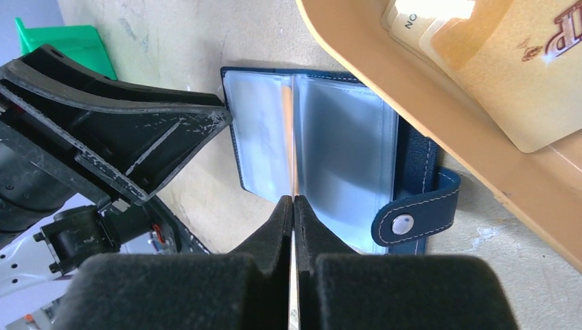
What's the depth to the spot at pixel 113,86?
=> Roughly 8 in
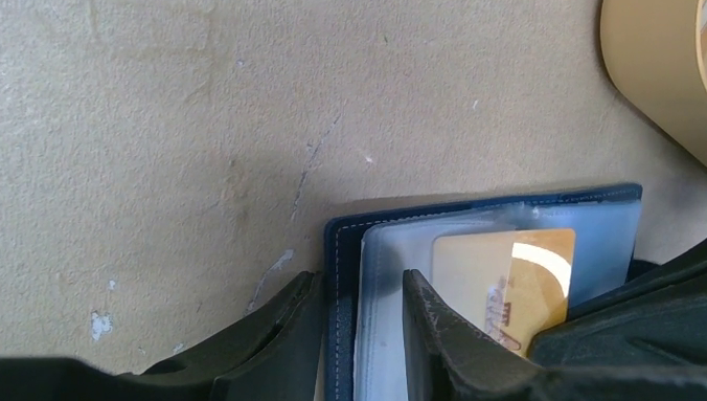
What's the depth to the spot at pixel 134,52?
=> Roughly 5 in
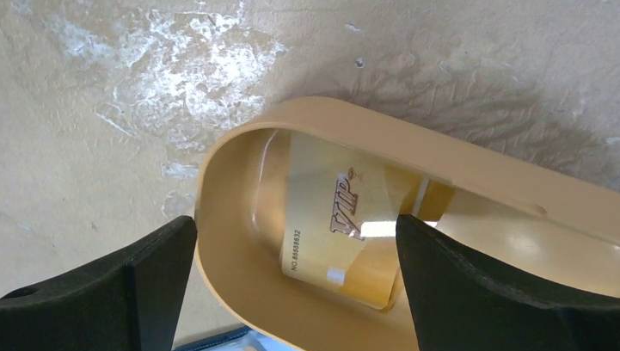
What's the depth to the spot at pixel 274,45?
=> Roughly 6 in
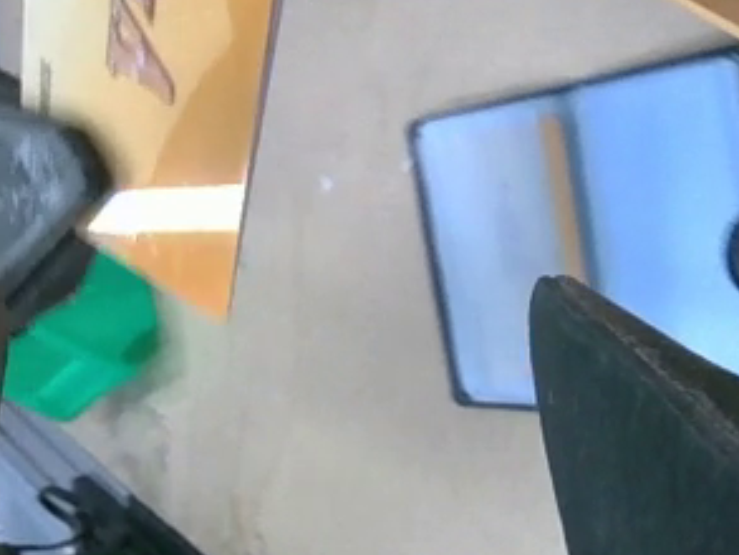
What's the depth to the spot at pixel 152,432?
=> Roughly 25 in
